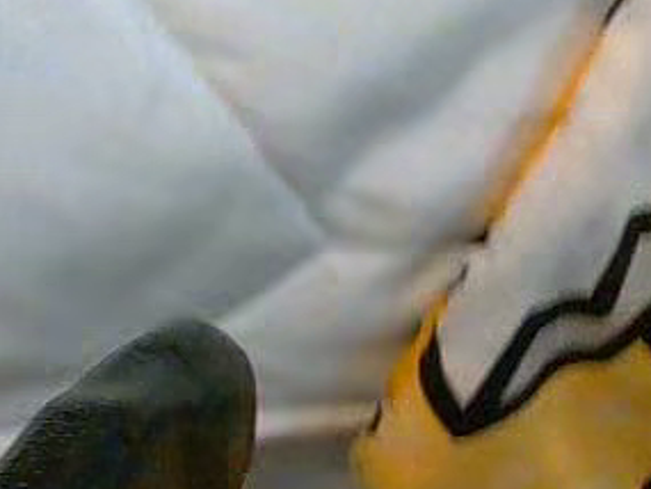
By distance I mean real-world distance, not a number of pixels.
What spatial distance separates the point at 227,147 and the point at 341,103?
0.023m

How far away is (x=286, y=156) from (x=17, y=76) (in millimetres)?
48

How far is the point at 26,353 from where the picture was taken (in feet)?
0.603

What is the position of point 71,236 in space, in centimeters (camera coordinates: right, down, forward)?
(-4.5, -0.1, 17.6)

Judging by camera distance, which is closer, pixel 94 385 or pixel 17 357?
pixel 94 385

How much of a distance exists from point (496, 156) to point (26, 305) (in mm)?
93

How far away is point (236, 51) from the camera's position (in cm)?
17.7

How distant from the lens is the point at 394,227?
185 millimetres

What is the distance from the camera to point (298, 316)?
19.1 centimetres

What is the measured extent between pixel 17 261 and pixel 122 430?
0.109m

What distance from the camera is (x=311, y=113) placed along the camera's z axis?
0.587 ft

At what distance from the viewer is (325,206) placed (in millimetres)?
182

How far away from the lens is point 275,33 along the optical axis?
0.178 meters

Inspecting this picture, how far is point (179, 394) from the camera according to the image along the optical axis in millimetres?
84

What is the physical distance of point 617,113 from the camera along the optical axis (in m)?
0.173

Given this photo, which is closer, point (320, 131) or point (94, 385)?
point (94, 385)

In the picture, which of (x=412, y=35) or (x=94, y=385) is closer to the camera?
(x=94, y=385)

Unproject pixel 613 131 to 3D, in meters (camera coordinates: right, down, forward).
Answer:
(0.056, -0.022, 0.173)

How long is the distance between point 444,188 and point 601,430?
6.7cm

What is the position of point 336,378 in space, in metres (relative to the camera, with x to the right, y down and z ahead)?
(0.003, 0.029, 0.200)
